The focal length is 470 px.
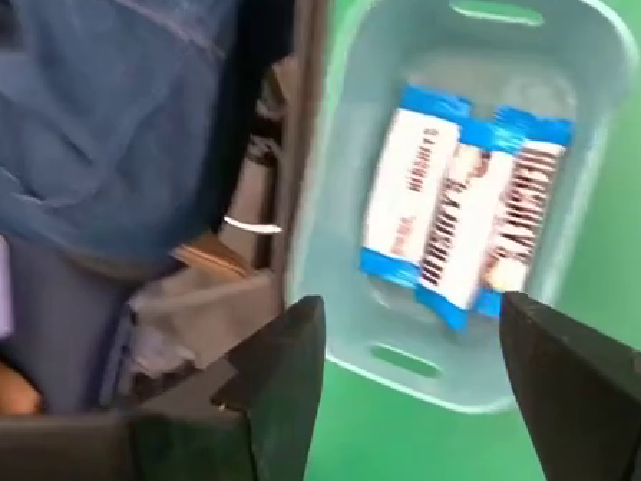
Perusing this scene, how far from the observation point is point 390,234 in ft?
0.751

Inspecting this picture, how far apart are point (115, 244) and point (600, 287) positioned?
0.287 metres

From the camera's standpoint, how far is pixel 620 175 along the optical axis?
0.192 metres

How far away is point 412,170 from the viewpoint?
0.221m

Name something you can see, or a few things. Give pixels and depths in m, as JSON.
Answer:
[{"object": "pale blue tray", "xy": [582, 40], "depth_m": 0.162}]

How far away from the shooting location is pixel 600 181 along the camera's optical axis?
7.72 inches

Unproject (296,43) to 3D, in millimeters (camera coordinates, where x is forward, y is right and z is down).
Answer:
(256, -13, -108)

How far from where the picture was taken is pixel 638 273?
0.631ft

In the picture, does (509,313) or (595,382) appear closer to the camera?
(595,382)

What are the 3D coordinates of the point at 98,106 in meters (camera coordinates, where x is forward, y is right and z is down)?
(0.292, -0.133, -0.081)

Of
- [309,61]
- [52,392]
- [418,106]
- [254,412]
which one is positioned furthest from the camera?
[52,392]

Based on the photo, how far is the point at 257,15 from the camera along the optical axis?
29.3 centimetres

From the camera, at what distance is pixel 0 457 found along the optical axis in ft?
0.122

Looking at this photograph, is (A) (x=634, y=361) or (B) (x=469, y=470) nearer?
(A) (x=634, y=361)

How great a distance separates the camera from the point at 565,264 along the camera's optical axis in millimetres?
205

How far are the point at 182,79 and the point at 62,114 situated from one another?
76 millimetres

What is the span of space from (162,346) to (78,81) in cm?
72.3

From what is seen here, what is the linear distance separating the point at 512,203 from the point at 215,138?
0.191 meters
